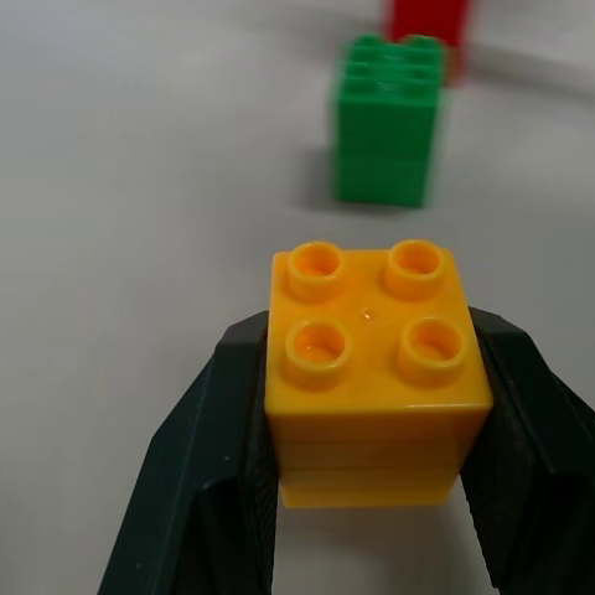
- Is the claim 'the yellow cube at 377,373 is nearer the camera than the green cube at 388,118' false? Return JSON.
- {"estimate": "no"}
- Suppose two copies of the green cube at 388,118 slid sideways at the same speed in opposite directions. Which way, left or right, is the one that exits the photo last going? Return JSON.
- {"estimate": "left"}
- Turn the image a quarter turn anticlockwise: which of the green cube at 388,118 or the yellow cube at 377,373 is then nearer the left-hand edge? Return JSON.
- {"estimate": "the green cube"}
